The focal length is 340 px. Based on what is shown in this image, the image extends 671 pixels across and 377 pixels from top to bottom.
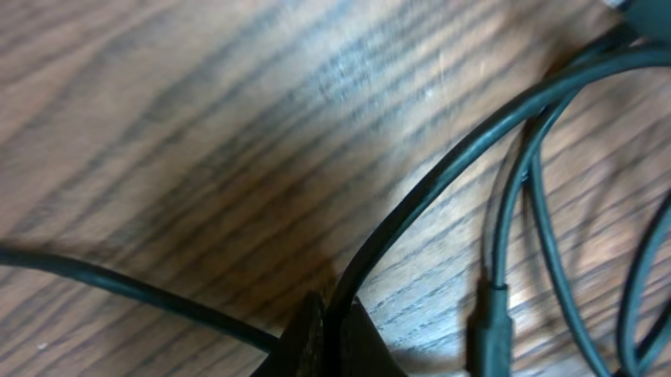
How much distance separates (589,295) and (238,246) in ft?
0.366

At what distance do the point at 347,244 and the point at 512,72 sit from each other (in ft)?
0.227

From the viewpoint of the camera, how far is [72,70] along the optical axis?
9.1 cm

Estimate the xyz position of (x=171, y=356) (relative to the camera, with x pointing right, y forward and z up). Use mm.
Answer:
(-50, 103, -51)

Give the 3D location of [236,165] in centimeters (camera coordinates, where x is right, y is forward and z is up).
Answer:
(-2.8, 9.7, 0.7)

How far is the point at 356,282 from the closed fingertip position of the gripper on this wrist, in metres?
0.010

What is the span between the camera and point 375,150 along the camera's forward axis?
0.323 feet

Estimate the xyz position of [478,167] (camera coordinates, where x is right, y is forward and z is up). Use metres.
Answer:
(0.042, 0.101, 0.007)

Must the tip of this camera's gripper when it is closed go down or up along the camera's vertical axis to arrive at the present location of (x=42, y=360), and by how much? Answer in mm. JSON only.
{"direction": "down", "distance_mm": 18}

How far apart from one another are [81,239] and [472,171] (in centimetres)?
11.5

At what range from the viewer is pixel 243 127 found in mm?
96

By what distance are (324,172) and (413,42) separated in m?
0.044

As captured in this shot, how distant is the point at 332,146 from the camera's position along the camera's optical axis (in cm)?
9.8

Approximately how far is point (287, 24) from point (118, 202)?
0.227 ft

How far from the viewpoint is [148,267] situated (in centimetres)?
9.9

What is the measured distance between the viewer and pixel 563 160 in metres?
0.102

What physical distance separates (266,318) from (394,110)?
0.073 m

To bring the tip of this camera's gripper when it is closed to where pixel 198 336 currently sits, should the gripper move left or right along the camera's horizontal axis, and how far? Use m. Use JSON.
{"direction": "left", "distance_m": 0.041}

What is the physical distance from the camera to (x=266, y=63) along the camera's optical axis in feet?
0.308

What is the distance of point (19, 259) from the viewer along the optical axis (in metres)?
0.096

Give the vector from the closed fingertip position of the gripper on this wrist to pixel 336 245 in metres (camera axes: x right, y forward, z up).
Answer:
(0.001, 0.006, 0.017)

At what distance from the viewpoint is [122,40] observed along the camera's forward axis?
91mm
